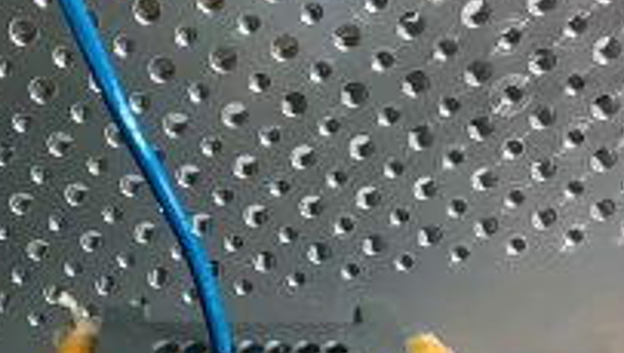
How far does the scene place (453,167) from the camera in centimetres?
32.4

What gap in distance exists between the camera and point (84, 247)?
32.9cm

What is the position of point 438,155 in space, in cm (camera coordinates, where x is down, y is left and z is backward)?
(-0.7, -4.3, -32.0)

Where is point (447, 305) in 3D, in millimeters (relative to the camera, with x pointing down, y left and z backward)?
(49, -51, -353)

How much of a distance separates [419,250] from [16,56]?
0.511 feet

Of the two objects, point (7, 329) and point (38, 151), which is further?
point (7, 329)

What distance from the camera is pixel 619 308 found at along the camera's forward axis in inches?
14.12

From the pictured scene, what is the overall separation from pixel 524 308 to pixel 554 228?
0.036 meters

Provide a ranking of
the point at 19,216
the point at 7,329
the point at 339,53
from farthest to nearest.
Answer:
the point at 7,329, the point at 19,216, the point at 339,53

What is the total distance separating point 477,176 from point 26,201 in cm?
16.0

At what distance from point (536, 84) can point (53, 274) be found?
7.15 inches

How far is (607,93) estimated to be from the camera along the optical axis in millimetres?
314

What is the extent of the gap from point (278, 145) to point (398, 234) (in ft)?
0.187

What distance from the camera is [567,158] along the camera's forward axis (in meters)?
0.325

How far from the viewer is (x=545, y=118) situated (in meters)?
0.320

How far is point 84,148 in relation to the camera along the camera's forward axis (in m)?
0.310

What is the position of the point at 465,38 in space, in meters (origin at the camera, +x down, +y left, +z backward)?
(-0.044, -0.048, -0.301)

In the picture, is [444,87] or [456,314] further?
[456,314]

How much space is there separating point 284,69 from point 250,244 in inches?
2.70

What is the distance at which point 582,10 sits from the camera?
300 millimetres

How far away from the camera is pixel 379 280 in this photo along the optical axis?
1.132 feet

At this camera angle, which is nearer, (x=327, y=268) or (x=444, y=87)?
(x=444, y=87)

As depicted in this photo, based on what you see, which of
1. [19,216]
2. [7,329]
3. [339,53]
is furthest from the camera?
[7,329]
